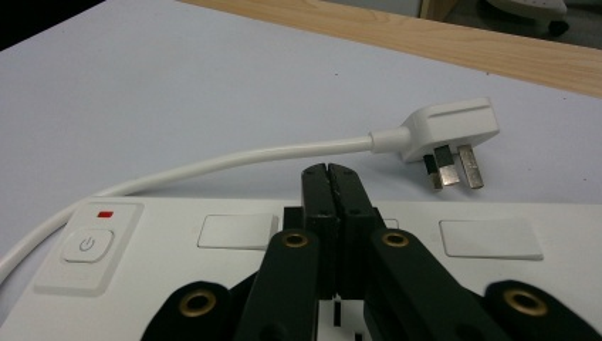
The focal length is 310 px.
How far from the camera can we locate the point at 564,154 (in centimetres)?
15.0

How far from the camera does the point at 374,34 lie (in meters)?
0.281

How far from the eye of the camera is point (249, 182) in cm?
16.0

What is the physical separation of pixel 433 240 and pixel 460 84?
0.128 meters

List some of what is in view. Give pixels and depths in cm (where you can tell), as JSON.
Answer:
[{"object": "power strip", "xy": [477, 272], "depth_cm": 9.6}, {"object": "table", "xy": [178, 85], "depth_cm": 22.7}, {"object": "white cord", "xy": [234, 162]}, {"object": "plug", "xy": [447, 134], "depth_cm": 12.6}]

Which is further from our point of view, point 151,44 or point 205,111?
point 151,44

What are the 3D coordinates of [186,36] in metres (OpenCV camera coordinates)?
(-0.102, -0.121, 0.276)

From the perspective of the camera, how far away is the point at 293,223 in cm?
8.7

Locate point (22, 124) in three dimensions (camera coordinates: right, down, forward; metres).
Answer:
(-0.199, -0.034, 0.219)

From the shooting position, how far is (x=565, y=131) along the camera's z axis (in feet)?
0.522

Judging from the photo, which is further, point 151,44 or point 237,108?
point 151,44

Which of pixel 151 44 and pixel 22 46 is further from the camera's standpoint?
pixel 22 46

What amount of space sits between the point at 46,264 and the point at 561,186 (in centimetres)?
21.9

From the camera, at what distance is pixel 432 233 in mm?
106

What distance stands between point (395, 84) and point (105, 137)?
0.191 m

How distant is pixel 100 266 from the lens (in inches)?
4.41

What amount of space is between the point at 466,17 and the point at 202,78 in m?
1.549

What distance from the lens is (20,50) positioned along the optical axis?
29.7 centimetres
